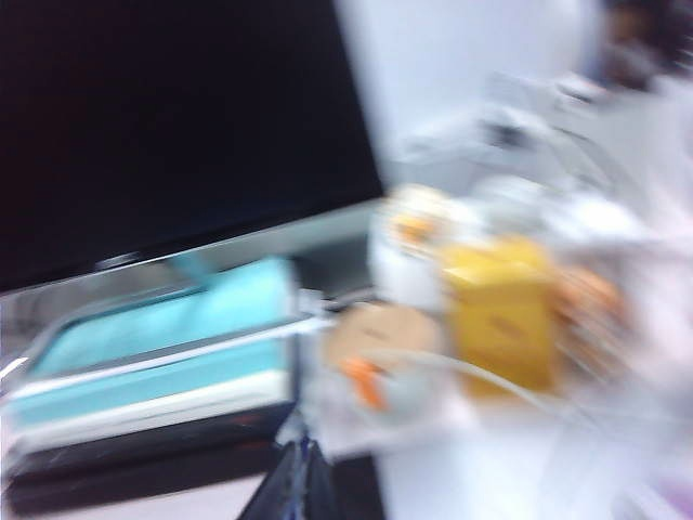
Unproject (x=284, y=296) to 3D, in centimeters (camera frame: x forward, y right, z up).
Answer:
(54.0, -7.5, -4.2)

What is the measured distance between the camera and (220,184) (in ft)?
1.487

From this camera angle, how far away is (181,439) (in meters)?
0.447

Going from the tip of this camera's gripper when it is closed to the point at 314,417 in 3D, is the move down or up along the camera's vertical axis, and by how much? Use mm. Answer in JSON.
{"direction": "down", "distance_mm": 104}

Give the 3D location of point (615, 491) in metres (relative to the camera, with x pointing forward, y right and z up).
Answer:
(0.336, 0.179, -0.158)

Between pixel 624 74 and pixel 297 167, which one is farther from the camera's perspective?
pixel 624 74

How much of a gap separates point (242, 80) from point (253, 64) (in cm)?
1.7

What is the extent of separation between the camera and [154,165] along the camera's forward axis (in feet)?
1.443

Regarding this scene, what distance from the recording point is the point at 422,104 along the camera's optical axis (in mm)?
692

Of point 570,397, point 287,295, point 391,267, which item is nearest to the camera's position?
point 570,397

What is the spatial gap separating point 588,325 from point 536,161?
0.292m

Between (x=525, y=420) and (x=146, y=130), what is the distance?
40.3 centimetres

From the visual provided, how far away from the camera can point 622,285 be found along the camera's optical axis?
18.33 inches

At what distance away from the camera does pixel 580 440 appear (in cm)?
37.8

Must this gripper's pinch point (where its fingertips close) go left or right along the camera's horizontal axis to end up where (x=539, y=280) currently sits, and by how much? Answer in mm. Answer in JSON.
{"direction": "right", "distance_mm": 162}

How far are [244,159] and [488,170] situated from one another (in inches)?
13.87

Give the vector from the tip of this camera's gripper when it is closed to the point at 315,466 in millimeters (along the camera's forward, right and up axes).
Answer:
(-9, 2, 1)

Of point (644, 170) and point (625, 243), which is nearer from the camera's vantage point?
point (625, 243)

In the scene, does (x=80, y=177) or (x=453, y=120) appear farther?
(x=453, y=120)

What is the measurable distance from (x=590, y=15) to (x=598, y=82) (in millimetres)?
83

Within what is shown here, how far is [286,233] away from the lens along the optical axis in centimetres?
65.4

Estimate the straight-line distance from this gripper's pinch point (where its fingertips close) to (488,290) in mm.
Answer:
338

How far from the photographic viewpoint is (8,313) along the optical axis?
0.624 metres

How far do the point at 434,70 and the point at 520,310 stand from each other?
0.400 metres

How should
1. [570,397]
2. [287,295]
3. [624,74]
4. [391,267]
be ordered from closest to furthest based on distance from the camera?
1. [570,397]
2. [391,267]
3. [287,295]
4. [624,74]

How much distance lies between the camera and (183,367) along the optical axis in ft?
1.493

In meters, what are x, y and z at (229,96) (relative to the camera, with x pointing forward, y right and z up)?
(0.422, -0.106, 0.138)
